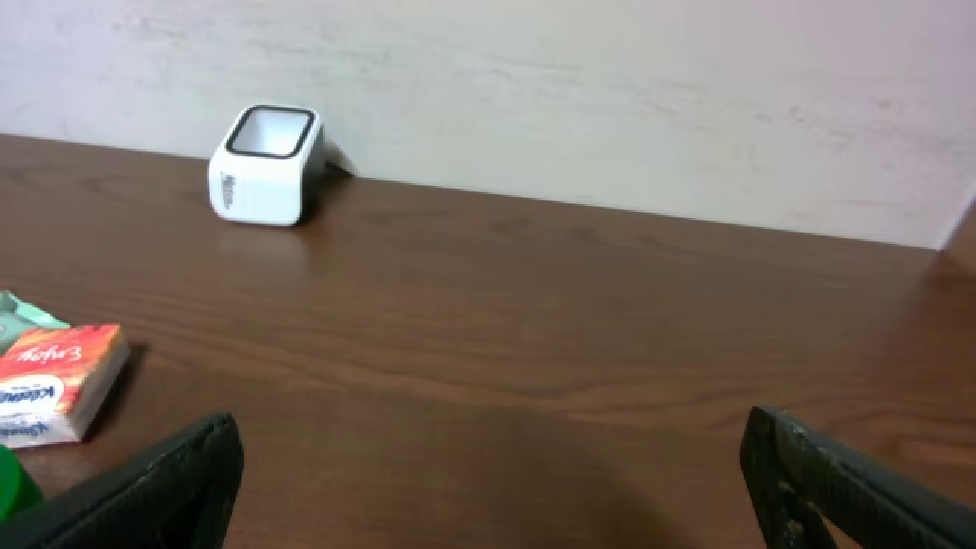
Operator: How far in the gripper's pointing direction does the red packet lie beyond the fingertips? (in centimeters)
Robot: 15.0 cm
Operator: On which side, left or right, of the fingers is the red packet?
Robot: Left
